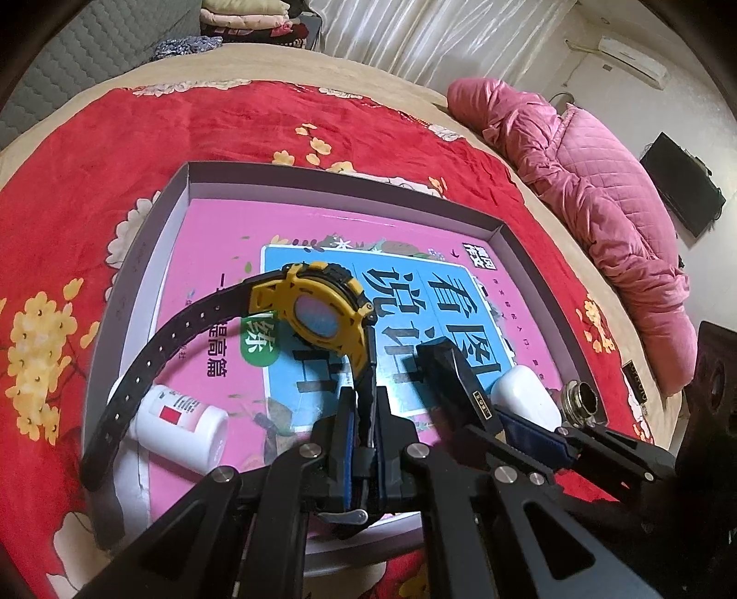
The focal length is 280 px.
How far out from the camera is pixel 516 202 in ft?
1.328

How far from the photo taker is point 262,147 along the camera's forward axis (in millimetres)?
205

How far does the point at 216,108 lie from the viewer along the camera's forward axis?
0.242 meters

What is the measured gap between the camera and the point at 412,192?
22.0cm

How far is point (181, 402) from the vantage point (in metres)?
0.081

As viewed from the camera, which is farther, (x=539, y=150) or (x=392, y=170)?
(x=539, y=150)

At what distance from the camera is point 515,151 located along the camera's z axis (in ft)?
2.046

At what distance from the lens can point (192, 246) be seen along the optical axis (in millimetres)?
145

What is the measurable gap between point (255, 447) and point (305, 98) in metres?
0.479

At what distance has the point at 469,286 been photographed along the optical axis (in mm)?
220

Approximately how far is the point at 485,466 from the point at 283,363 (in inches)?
4.12

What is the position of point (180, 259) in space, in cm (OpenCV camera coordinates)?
(-10.8, -3.7, 13.7)

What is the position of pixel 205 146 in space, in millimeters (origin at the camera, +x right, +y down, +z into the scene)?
(-150, -165, 196)

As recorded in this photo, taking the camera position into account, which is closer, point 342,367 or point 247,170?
point 342,367

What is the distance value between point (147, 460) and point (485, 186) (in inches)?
19.06

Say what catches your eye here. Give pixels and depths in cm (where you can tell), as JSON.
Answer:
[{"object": "grey shallow box", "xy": [182, 202], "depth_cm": 15.2}, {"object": "glass jar", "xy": [580, 396]}, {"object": "white case", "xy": [525, 396], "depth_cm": 14.6}, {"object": "white pill bottle", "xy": [180, 417], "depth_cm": 7.6}, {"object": "yellow watch", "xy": [322, 314], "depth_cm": 11.8}, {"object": "pink quilted jacket", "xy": [599, 194]}]

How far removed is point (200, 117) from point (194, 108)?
0.038m

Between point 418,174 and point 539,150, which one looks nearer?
point 418,174
